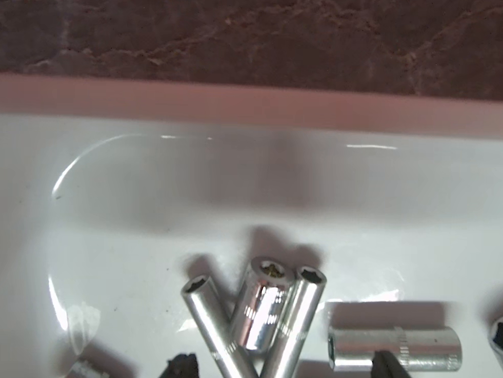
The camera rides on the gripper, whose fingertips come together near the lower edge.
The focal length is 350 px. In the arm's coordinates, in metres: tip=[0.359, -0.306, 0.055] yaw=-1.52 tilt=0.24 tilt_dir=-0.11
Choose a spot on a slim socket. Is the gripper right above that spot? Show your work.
Slim socket: at (199, 293)
Where the gripper would land: (280, 305)
Error right in the image ≈ -0.029 m
Error up in the image ≈ 0.002 m
Image right, in the arm's axes = (cos(yaw), sin(yaw)) = (cos(-1.52), sin(-1.52)) = (0.051, -0.999)
Image up, in the arm's axes = (-sin(yaw), cos(yaw)) = (0.999, 0.051)
Move = error right × image right + error up × image up = -0.029 × (0.051, -0.999) + 0.002 × (0.999, 0.051) = (0.001, 0.029) m
Target = tip + move = (0.359, -0.306) + (0.001, 0.029) = (0.360, -0.277) m
Length of the move = √(0.001² + 0.029²) = 0.029 m
Lined up (within 0.02 m)? 0.029 ≥ 0.02, so no
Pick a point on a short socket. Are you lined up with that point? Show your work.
Short socket: at (267, 280)
Where the gripper would land: (280, 305)
Error right in the image ≈ -0.005 m
Error up in the image ≈ 0.009 m
Image right, in the arm's axes = (cos(yaw), sin(yaw)) = (cos(-1.52), sin(-1.52)) = (0.051, -0.999)
Image up, in the arm's axes = (-sin(yaw), cos(yaw)) = (0.999, 0.051)
Move = error right × image right + error up × image up = -0.005 × (0.051, -0.999) + 0.009 × (0.999, 0.051) = (0.009, 0.005) m
Target = tip + move = (0.359, -0.306) + (0.009, 0.005) = (0.368, -0.301) m
Length of the move = √(0.009² + 0.005²) = 0.010 m
Lined up (within 0.02 m)? 0.010 < 0.02, so yes
